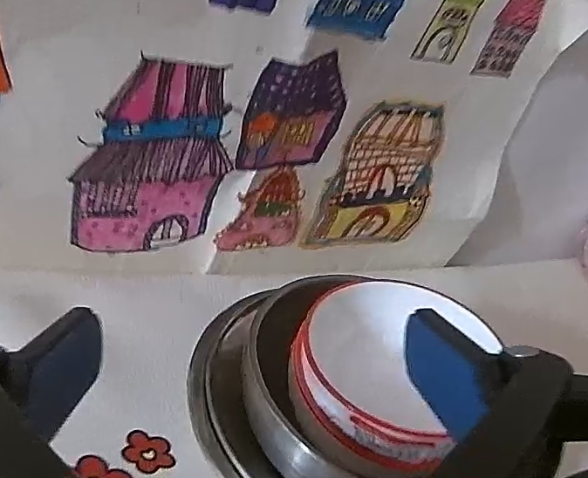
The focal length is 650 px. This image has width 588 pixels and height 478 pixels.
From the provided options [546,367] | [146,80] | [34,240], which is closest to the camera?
[546,367]

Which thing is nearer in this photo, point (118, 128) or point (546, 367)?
point (546, 367)

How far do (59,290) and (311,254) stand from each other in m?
0.154

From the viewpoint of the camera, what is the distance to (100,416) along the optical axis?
0.863ft

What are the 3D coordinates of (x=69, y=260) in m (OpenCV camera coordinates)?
(-0.117, 0.013, 0.328)

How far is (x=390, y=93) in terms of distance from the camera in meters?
0.358

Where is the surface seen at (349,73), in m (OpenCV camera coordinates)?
(0.030, -0.086, 0.336)

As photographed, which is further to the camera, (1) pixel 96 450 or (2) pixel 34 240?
(2) pixel 34 240

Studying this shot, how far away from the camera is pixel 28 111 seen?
0.268m

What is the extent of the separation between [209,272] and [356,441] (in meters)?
0.171

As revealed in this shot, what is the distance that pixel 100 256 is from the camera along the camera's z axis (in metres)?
0.336

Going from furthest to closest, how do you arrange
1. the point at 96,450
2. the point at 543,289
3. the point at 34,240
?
the point at 543,289 > the point at 34,240 > the point at 96,450

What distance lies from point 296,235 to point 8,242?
0.163m

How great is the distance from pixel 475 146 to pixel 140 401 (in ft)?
0.876

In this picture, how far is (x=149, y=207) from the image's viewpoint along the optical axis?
0.331 m

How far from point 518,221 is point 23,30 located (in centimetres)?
39.3

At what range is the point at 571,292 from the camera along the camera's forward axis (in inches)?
19.83

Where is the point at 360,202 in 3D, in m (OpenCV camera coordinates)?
(0.040, -0.021, 0.389)

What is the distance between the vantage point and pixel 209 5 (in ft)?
0.898

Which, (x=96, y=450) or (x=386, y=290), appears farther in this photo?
(x=386, y=290)

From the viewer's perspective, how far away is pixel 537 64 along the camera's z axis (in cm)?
39.8

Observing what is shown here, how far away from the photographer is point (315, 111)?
33.8 cm

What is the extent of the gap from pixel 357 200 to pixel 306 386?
172 millimetres
